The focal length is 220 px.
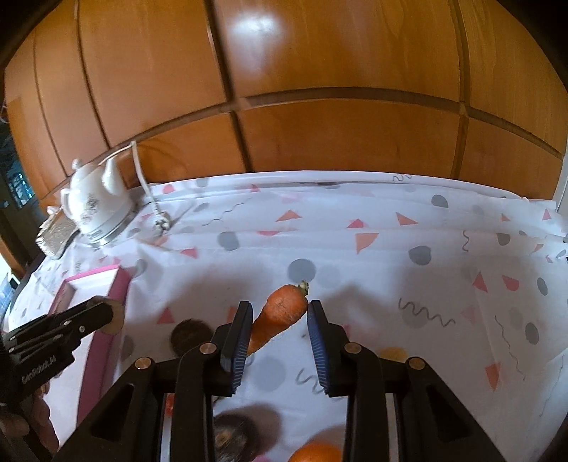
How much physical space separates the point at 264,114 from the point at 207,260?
0.814ft

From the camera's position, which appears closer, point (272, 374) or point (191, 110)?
point (272, 374)

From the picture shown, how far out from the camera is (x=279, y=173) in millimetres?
352

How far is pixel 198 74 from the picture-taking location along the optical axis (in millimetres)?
265

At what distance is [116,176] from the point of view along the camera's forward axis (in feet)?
1.112

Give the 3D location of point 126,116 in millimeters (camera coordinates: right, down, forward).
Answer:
(-342, -294, 333)

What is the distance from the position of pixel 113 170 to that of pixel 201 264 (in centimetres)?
30.2

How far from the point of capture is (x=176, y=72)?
261 millimetres

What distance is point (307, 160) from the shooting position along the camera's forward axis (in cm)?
35.1

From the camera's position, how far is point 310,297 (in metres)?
0.213

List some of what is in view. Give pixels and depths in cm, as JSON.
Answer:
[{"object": "tray", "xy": [103, 281], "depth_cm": 25.9}, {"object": "carrot", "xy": [280, 316], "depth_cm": 11.0}]

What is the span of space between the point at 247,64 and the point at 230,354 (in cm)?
37.1

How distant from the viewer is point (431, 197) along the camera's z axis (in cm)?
27.1

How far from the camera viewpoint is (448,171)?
28.2 centimetres

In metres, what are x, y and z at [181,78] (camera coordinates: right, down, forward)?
(-0.172, -0.299, 0.271)

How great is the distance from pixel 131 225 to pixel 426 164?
564 mm

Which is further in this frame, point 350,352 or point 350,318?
point 350,318

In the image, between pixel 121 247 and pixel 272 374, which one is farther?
pixel 121 247
